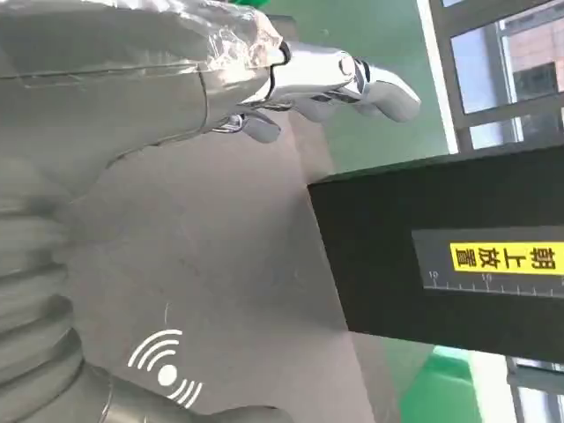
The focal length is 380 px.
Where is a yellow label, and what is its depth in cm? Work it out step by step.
Pixel: (562, 259)
Opposite edges: (531, 242), (531, 274)
Span in pixels = 274 - 242 = 32 px
Real span ≈ 1.9 cm
Distance from the camera = focal length · real span / span in pixels = 380 · 1.9 / 32 = 22.6 cm
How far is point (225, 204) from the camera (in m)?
0.252
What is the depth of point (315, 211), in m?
0.317
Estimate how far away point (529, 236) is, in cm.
21.5
